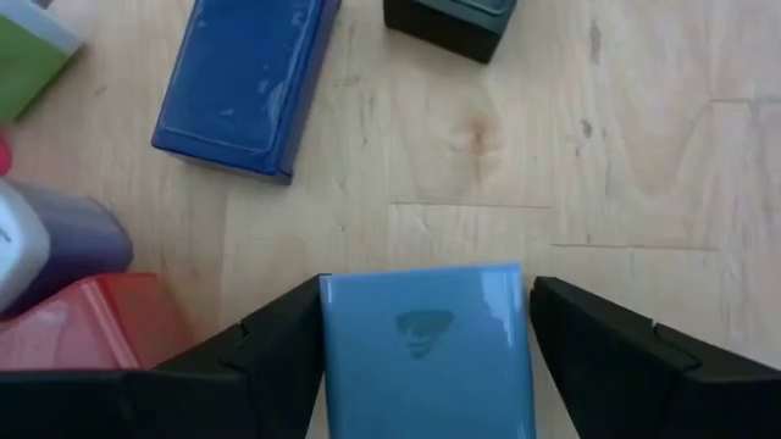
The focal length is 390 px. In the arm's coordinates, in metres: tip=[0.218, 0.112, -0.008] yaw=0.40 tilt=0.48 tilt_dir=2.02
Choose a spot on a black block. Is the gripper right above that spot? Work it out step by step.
Black block: at (450, 26)
Going straight down, the gripper lands at: (430, 287)
Error right in the picture ≈ 0.006 m
Error up in the picture ≈ 0.070 m
Picture right, in the arm's axes = (cos(yaw), sin(yaw)) = (cos(0.40), sin(0.40)) = (0.921, 0.389)
Picture up, in the arm's axes = (-sin(yaw), cos(yaw)) = (-0.389, 0.921)
Move = error right · picture right + error up · picture up = 0.006 · (0.921, 0.389) + 0.070 · (-0.389, 0.921) = (-0.022, 0.067) m
Target = tip + move = (0.218, 0.112) + (-0.022, 0.067) = (0.196, 0.179) m
Length of the move = √((-0.022)² + 0.067²) = 0.071 m
Lined up (within 0.02 m)? 0.071 ≥ 0.02, so no
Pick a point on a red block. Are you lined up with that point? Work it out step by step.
Red block: at (86, 322)
Going straight down, the gripper lands at: (430, 287)
Error right in the picture ≈ -0.076 m
Error up in the picture ≈ -0.007 m
Picture right, in the arm's axes = (cos(yaw), sin(yaw)) = (cos(0.40), sin(0.40)) = (0.921, 0.389)
Picture up, in the arm's axes = (-sin(yaw), cos(yaw)) = (-0.389, 0.921)
Move = error right · picture right + error up · picture up = -0.076 · (0.921, 0.389) + (-0.007) · (-0.389, 0.921) = (-0.067, -0.036) m
Target = tip + move = (0.218, 0.112) + (-0.067, -0.036) = (0.151, 0.076) m
Length of the move = √((-0.067)² + (-0.036)²) = 0.076 m
Lined up (within 0.02 m)? 0.076 ≥ 0.02, so no
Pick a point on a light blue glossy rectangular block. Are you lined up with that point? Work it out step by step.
Light blue glossy rectangular block: at (427, 355)
Going straight down, the gripper lands at: (430, 287)
Error right in the picture ≈ -0.002 m
Error up in the picture ≈ -0.013 m
Picture right, in the arm's axes = (cos(yaw), sin(yaw)) = (cos(0.40), sin(0.40)) = (0.921, 0.389)
Picture up, in the arm's axes = (-sin(yaw), cos(yaw)) = (-0.389, 0.921)
Move = error right · picture right + error up · picture up = -0.002 · (0.921, 0.389) + (-0.013) · (-0.389, 0.921) = (0.003, -0.013) m
Target = tip + move = (0.218, 0.112) + (0.003, -0.013) = (0.221, 0.099) m
Length of the move = √(0.003² + (-0.013)²) = 0.013 m
Lined up (within 0.02 m)? 0.013 < 0.02, so yes
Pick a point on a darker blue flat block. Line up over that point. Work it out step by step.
Darker blue flat block: at (250, 78)
Going straight down, the gripper lands at: (430, 287)
Error right in the picture ≈ -0.046 m
Error up in the picture ≈ 0.052 m
Picture right, in the arm's axes = (cos(yaw), sin(yaw)) = (cos(0.40), sin(0.40)) = (0.921, 0.389)
Picture up, in the arm's axes = (-sin(yaw), cos(yaw)) = (-0.389, 0.921)
Move = error right · picture right + error up · picture up = -0.046 · (0.921, 0.389) + 0.052 · (-0.389, 0.921) = (-0.063, 0.030) m
Target = tip + move = (0.218, 0.112) + (-0.063, 0.030) = (0.155, 0.142) m
Length of the move = √((-0.063)² + 0.030²) = 0.070 m
Lined up before moving (within 0.02 m)? 0.070 ≥ 0.02, so no
